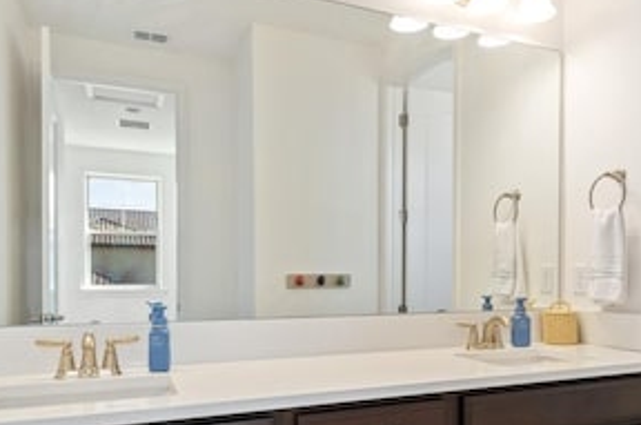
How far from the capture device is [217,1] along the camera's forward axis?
2016mm

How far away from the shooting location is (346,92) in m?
2.15

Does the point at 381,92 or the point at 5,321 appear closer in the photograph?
the point at 5,321

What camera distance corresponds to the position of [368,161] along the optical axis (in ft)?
7.06

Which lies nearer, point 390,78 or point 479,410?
point 479,410

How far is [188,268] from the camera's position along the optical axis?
1.89m

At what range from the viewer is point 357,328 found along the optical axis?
6.71 feet

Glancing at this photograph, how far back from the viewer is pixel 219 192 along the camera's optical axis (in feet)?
6.38

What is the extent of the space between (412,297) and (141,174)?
3.18 feet

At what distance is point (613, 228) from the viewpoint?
201 cm

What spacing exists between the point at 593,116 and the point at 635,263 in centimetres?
59

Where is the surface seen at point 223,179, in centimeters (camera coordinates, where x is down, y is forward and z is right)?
(-9, 195, -28)

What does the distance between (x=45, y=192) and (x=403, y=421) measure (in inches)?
45.3

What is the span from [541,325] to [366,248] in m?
0.76

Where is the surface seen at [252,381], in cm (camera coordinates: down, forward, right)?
(42, 150, -16)

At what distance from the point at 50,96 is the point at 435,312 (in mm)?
1364

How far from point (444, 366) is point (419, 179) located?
0.76 metres

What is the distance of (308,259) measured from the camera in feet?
6.64

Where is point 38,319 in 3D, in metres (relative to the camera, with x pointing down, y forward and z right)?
(0.30, 1.72, -0.75)

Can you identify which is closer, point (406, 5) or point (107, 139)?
point (107, 139)

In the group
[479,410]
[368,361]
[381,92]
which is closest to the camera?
[479,410]

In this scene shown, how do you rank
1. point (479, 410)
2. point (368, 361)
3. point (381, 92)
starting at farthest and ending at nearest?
point (381, 92), point (368, 361), point (479, 410)

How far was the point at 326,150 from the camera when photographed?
2.10m
